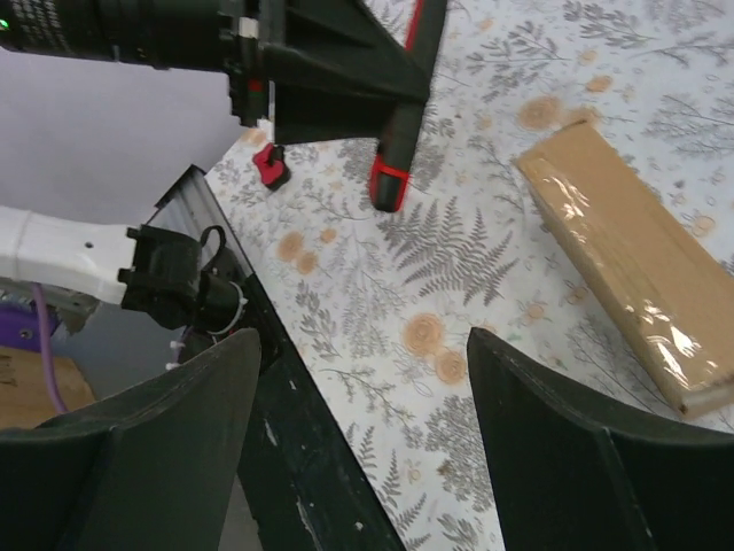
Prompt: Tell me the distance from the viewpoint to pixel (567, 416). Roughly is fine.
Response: It's about 8 cm away.

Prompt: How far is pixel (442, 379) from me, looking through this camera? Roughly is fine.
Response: The camera is 38 cm from pixel (442, 379).

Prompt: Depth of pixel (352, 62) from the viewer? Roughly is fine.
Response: It's 21 cm away.

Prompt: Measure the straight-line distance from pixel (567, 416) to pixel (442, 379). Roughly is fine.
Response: I'd say 31 cm.

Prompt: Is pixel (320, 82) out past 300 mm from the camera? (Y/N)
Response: N

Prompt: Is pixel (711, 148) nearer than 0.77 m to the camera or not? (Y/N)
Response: Y

